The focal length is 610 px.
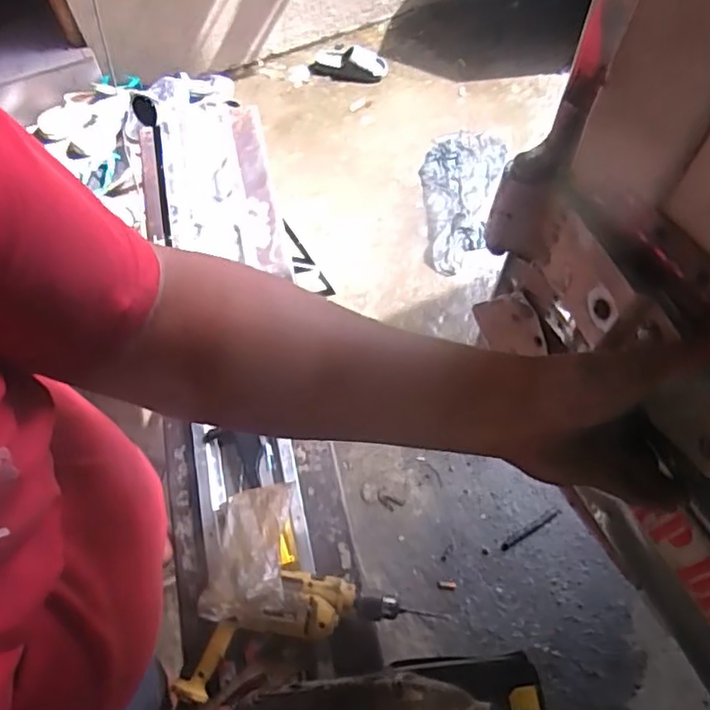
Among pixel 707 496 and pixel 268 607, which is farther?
pixel 268 607

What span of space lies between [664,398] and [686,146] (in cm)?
16.5

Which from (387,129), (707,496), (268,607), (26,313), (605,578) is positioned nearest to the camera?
(26,313)

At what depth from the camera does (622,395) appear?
1.241 ft

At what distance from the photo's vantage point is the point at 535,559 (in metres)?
1.366

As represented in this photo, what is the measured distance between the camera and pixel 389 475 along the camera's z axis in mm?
1517

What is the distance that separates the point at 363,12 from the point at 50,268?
95.14 inches

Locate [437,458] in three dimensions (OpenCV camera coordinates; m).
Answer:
(0.210, 0.265, 1.544)

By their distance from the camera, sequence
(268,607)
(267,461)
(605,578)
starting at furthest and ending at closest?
(605,578) > (267,461) > (268,607)

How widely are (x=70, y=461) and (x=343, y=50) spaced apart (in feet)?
7.003

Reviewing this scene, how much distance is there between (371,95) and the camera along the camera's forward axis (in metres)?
2.172

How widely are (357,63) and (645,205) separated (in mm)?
2000

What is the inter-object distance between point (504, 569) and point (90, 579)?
1157 millimetres

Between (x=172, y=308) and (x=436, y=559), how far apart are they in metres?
1.160

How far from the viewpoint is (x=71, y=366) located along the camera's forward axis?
0.320 meters

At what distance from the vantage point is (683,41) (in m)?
0.322

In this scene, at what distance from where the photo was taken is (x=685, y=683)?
4.034 ft

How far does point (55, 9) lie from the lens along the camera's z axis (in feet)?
5.343

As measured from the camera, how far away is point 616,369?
1.244 feet

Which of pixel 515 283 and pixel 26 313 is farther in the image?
pixel 515 283

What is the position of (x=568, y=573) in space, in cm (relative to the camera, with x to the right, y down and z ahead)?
(47.4, 48.7, 134.7)

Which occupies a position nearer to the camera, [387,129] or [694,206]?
[694,206]

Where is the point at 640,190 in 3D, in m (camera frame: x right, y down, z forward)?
(0.186, -0.107, 0.395)
